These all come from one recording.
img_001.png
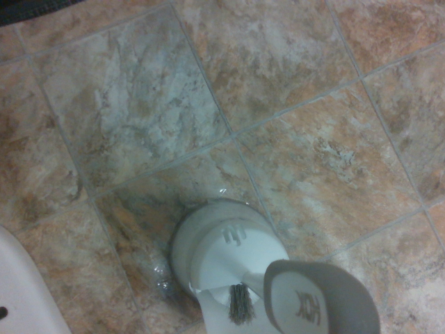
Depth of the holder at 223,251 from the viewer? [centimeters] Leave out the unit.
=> 37.4
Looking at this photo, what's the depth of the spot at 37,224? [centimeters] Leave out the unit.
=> 52.1
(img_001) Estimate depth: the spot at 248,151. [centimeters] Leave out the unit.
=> 55.6
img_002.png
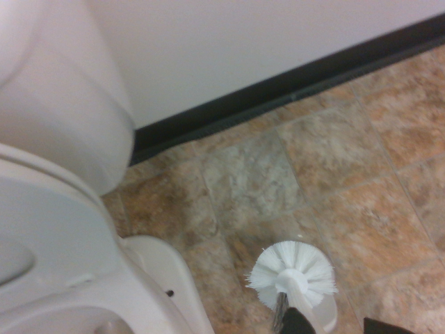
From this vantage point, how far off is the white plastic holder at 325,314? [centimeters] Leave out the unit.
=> 71.2
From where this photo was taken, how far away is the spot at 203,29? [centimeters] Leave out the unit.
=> 71.6
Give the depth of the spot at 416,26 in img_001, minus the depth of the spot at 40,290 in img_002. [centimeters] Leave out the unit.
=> 9.7
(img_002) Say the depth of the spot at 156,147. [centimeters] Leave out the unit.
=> 101.1
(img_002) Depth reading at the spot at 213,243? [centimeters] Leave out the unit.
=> 92.0
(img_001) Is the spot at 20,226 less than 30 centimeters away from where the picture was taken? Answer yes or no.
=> no
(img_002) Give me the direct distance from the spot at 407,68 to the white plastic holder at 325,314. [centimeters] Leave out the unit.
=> 59.1
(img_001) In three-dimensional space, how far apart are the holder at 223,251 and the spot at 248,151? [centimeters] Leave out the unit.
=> 20.7
